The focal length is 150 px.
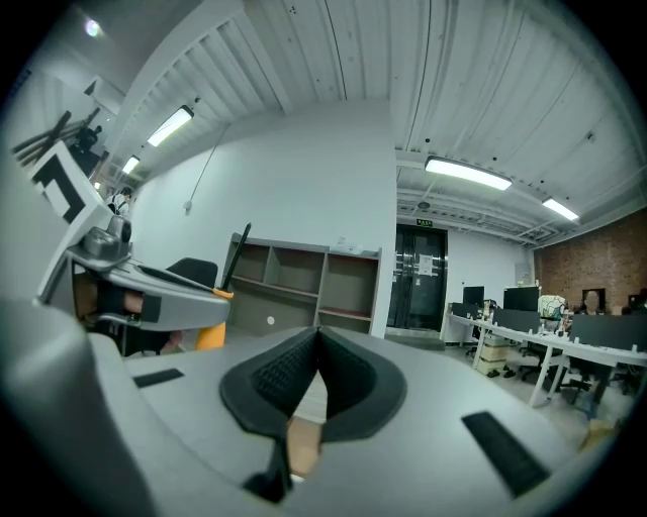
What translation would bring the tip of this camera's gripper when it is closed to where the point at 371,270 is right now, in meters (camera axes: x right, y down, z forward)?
(0.267, 0.030, 0.671)

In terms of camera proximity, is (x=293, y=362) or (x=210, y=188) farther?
(x=210, y=188)

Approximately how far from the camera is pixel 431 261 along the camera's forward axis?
3.108m

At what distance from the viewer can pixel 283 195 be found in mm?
993

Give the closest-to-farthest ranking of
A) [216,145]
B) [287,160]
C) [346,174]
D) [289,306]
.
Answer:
1. [289,306]
2. [346,174]
3. [287,160]
4. [216,145]

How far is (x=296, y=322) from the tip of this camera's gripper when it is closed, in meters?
0.793

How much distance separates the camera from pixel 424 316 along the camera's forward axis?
293.1 cm

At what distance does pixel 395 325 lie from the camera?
3051 millimetres

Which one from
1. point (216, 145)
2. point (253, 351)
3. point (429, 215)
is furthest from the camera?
point (429, 215)

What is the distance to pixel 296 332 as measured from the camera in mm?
99

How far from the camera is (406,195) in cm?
232.9

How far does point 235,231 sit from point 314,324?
87.1 cm

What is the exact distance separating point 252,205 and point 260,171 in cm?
32.2

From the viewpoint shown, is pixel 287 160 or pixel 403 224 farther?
pixel 403 224

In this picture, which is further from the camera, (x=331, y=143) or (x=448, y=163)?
(x=448, y=163)

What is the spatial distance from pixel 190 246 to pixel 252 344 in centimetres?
160.4

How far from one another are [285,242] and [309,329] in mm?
829

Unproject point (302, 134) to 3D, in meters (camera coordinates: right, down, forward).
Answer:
(-0.164, -1.016, 1.091)

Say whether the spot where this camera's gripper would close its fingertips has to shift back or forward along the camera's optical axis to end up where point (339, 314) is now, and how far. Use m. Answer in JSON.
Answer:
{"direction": "forward", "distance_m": 0.548}

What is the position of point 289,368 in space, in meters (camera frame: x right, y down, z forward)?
(-0.019, 0.066, 0.075)

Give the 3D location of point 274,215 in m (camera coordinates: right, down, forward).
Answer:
(-0.319, -0.260, 0.976)

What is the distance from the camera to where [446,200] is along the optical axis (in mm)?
2118

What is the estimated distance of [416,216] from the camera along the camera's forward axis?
289.9 centimetres

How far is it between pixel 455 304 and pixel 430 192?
2.251m

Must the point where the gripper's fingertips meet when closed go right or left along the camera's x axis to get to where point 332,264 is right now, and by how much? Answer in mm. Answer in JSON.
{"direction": "right", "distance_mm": 61}

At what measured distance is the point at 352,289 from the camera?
78.2 cm

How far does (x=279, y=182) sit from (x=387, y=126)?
973 millimetres
